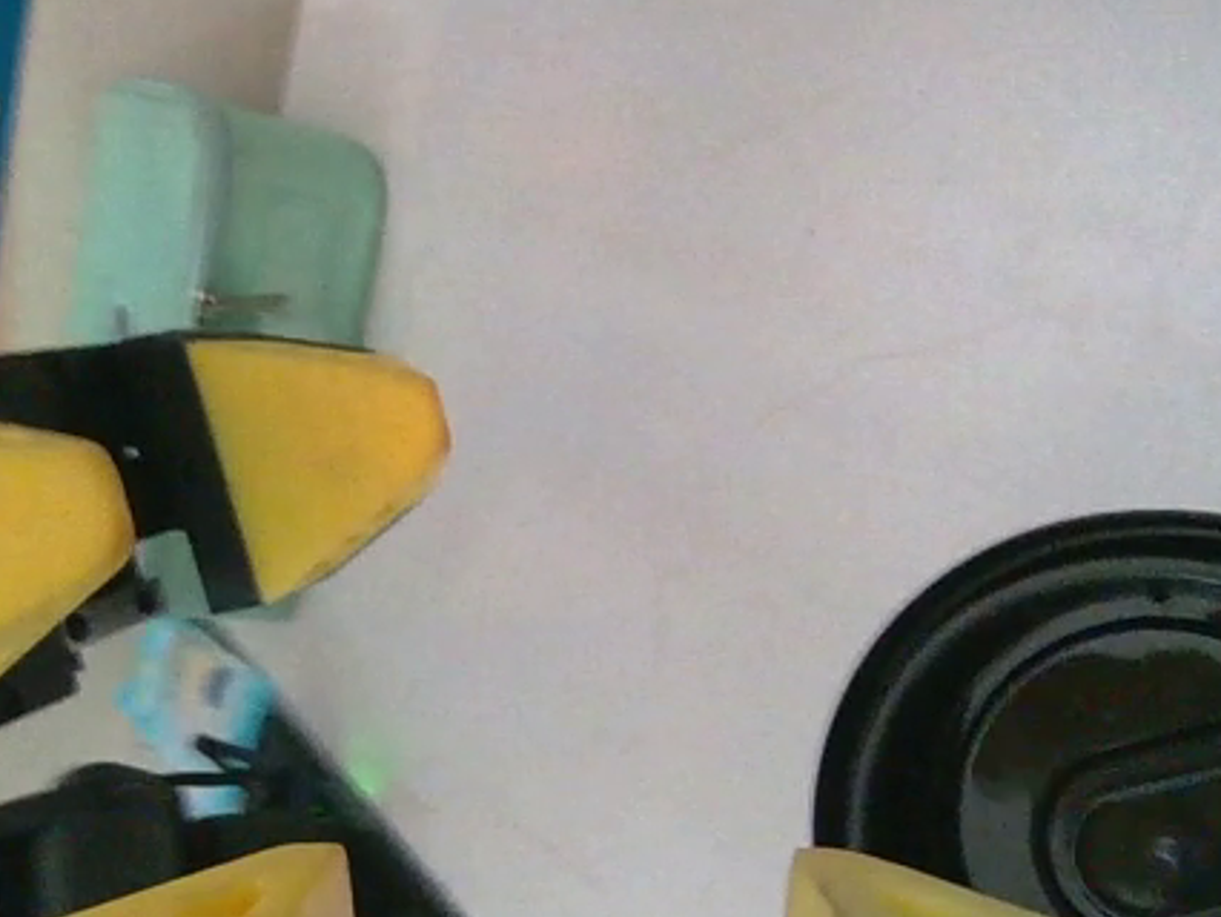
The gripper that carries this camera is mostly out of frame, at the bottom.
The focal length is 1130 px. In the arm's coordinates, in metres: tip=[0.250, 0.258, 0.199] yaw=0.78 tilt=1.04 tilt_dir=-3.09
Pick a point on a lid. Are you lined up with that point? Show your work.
Lid: at (1110, 729)
Where the gripper would land if it went straight down: (1128, 807)
Error right in the image ≈ -0.002 m
Error up in the image ≈ 0.011 m
Image right, in the arm's axes = (cos(yaw), sin(yaw)) = (cos(0.78), sin(0.78)) = (0.711, 0.703)
Image up, in the arm's axes = (-sin(yaw), cos(yaw)) = (-0.703, 0.711)
Move = error right * image right + error up * image up = -0.002 * (0.711, 0.703) + 0.011 * (-0.703, 0.711) = (-0.009, 0.006) m
New position = tip + move = (0.250, 0.258) + (-0.009, 0.006) = (0.241, 0.264) m
Length of the move = sqrt((-0.009)^2 + 0.006^2) = 0.011 m
Lined up (within 0.02 m)? 0.011 < 0.02, so yes
